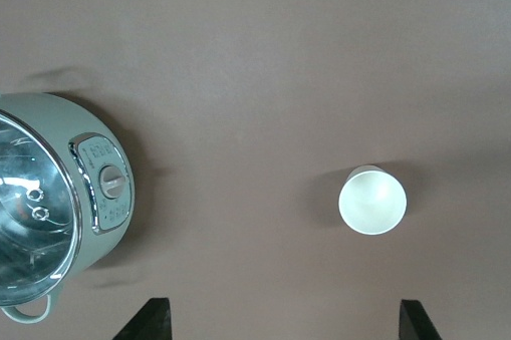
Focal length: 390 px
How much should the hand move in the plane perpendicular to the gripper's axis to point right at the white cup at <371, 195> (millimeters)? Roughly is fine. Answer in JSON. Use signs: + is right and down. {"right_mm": 86, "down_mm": -9}
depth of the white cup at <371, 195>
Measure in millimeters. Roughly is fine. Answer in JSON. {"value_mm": 475}
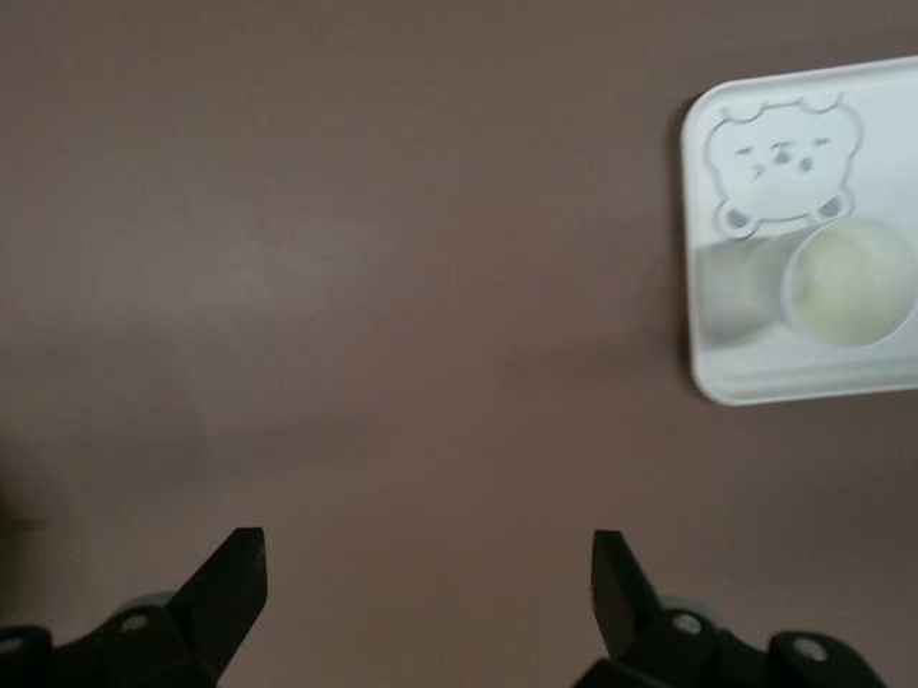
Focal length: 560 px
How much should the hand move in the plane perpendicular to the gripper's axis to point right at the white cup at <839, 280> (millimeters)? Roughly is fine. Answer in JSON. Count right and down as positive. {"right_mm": 271, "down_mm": -91}
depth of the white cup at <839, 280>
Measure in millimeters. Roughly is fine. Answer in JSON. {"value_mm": 383}
